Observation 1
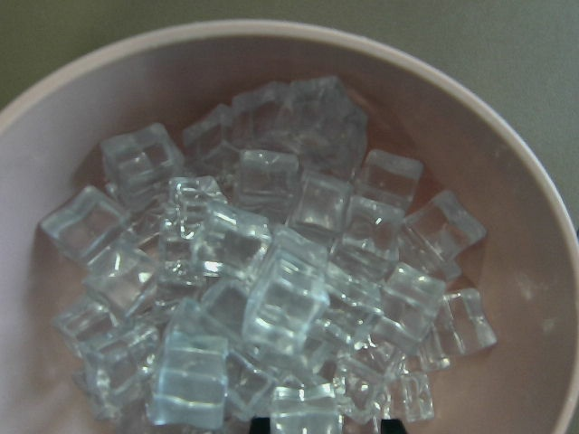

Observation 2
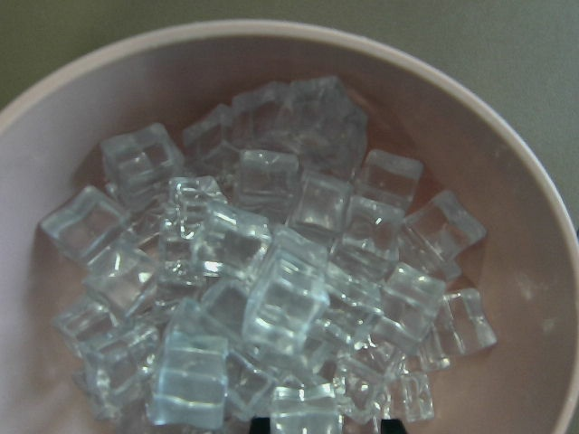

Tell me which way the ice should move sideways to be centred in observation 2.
right
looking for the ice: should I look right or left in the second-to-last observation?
left
